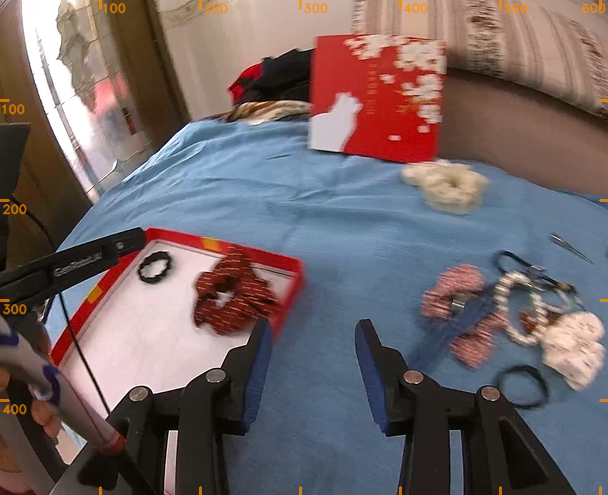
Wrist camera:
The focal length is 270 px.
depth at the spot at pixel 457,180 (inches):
12.6
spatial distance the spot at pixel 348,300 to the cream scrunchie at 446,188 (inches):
8.3
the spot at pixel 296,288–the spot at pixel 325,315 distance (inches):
1.5
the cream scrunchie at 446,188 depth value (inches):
12.4
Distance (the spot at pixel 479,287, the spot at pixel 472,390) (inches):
3.7
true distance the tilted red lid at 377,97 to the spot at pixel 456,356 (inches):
15.8
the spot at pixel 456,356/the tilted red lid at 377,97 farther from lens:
tilted red lid at 377,97
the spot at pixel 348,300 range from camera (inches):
9.8
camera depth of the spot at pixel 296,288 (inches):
10.0
